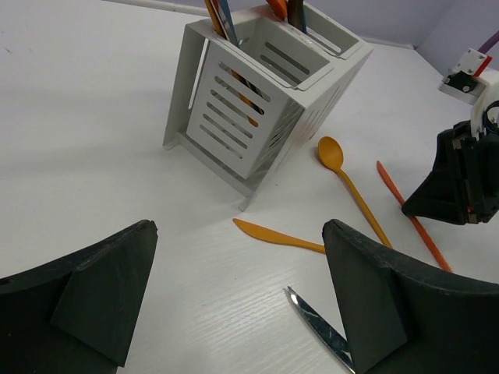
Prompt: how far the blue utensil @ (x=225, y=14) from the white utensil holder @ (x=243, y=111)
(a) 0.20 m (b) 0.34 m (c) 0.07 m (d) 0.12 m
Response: c

